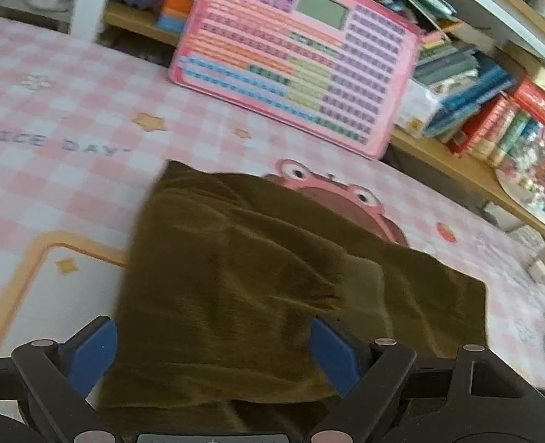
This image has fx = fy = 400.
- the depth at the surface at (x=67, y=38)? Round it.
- 47 cm
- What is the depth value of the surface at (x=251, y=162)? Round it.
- 42 cm
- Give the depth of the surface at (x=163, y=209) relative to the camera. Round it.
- 23 cm
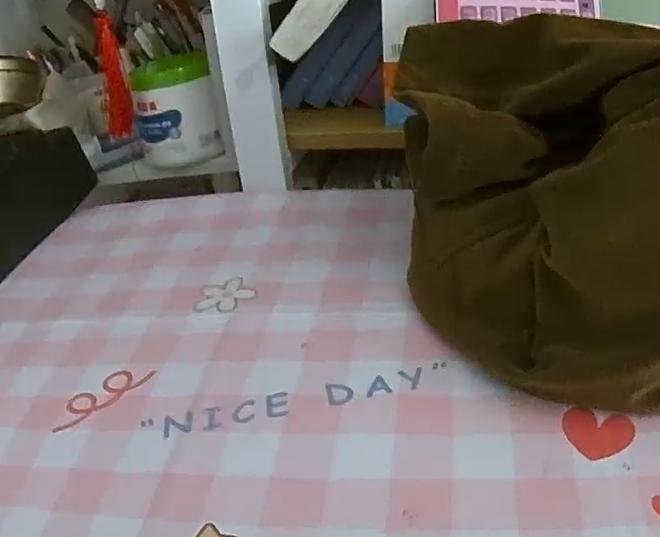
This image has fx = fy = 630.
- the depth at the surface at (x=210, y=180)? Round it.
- 61 cm
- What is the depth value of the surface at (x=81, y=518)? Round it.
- 25 cm
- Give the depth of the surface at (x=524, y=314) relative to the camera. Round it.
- 29 cm
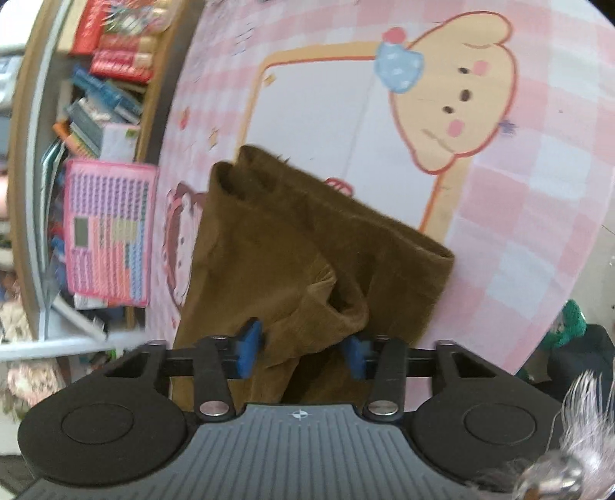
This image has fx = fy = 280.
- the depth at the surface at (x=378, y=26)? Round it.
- 14 cm
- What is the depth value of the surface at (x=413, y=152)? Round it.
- 13 cm
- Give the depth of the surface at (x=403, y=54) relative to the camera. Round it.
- 13 cm
